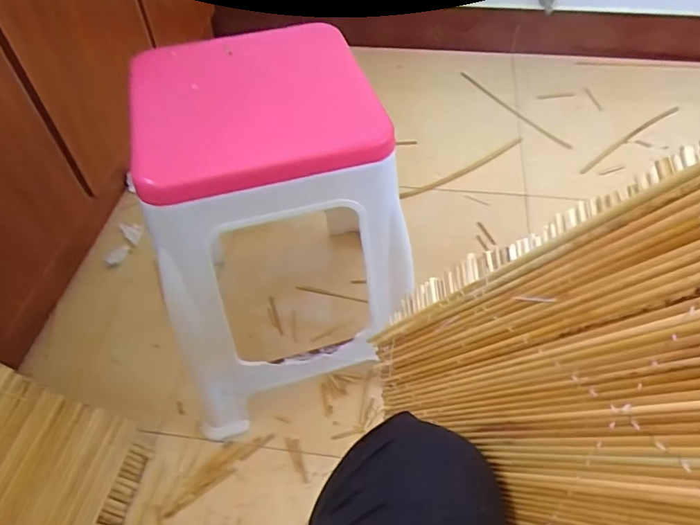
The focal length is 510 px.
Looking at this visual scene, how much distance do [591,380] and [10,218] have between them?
2.829 feet

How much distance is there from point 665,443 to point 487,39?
1425 mm

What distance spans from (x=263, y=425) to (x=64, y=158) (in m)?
0.583

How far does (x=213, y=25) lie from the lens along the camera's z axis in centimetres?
151.5

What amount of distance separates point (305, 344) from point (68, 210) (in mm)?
490

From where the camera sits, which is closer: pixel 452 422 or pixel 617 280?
pixel 617 280

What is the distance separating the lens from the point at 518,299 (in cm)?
34.2

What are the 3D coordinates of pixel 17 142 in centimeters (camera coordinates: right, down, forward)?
(-52.1, -18.9, 80.0)

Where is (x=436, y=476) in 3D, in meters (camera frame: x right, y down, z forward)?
(0.053, 0.133, 0.316)

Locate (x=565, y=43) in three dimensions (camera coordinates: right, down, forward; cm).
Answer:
(58.6, -59.6, 139.0)

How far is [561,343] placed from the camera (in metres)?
0.303

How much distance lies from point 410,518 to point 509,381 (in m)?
0.112

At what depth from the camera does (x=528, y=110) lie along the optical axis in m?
1.250

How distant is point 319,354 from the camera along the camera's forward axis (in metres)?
0.701

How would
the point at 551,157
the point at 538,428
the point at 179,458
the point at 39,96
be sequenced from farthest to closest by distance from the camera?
1. the point at 551,157
2. the point at 39,96
3. the point at 179,458
4. the point at 538,428

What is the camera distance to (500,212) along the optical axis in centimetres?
104.1

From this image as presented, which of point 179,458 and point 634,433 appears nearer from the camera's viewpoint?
point 634,433

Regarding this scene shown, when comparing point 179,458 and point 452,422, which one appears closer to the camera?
point 452,422

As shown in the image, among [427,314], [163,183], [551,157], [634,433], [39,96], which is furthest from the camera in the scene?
[551,157]

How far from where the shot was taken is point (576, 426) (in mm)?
288

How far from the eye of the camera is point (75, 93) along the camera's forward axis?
90.5 centimetres

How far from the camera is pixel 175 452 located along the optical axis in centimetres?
74.8

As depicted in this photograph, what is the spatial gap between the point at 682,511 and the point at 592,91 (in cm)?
126.8
